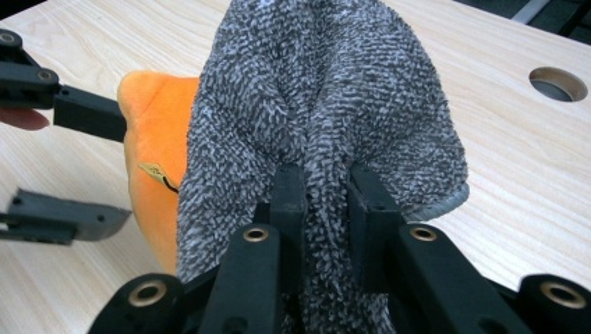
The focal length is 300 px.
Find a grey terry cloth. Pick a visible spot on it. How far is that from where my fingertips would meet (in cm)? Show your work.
Where the fingertips would meet: at (318, 184), depth ≈ 11.2 cm
Grey terry cloth: at (321, 89), depth ≈ 10.6 cm
Forward = object depth - fingertip depth = 10.6 - 11.2 = -0.6 cm
Right of the fingertips ≈ 0.0 cm
Down from the fingertips ≈ -3.3 cm
Straight-line distance = √(forward² + right² + down²) = √((-0.6)² + 0.0² + (-3.3)²) = 3.4 cm
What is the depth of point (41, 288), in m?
0.193
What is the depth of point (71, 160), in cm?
24.8
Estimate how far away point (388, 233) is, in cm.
7.3
